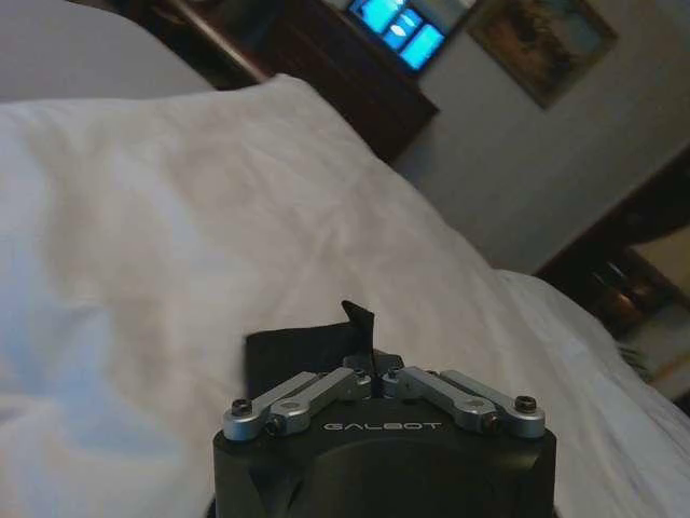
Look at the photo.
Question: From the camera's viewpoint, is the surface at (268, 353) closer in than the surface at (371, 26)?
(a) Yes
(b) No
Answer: (a)

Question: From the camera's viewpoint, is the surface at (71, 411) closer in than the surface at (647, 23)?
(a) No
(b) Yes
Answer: (b)

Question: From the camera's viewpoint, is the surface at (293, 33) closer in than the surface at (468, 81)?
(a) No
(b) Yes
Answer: (b)

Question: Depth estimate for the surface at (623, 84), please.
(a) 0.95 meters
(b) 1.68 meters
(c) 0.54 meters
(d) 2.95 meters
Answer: (d)

